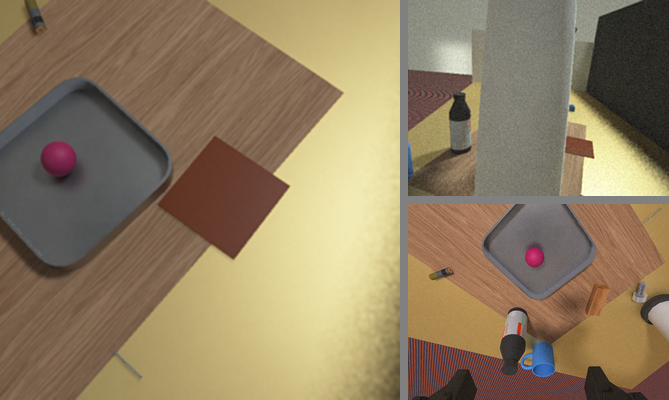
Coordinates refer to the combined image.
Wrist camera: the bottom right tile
Q: how far between the bolt at (641, 293) and the battery at (440, 274)
[inches]
A: 18.4
Q: How much distance separates the camera from the bolt at (641, 293)? [inches]
A: 15.0
Q: Tell me the distance from the viewpoint to the block at (597, 299). [inches]
A: 15.2
